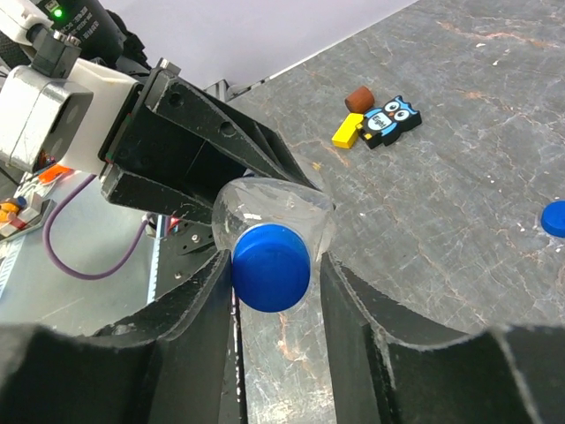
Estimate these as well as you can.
- Which horizontal direction in the frame should the gripper slide to get away from the yellow block near x=346, y=136?
- left
- If the yellow block near x=346, y=136 is your reference, is the smooth round blue cap near x=564, y=215 up or down in this image?
- down
- Taking the bottle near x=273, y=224 as the reference point, is the smooth round blue cap near x=564, y=215 to the right or to the left in the picture?
- right
- Can you tell me whether moving the gripper 73 centimetres forward would leave its fingertips short of the yellow block near x=346, y=136? Write 1 for yes and 0 for no.
- 0
- What is the depth of the bottle relative to the smooth round blue cap near x=564, y=215, as seen from the camera: closer or farther?
- closer
- Which direction on screen, down or up, brings the yellow block near x=346, y=136 to the bottle?
- down
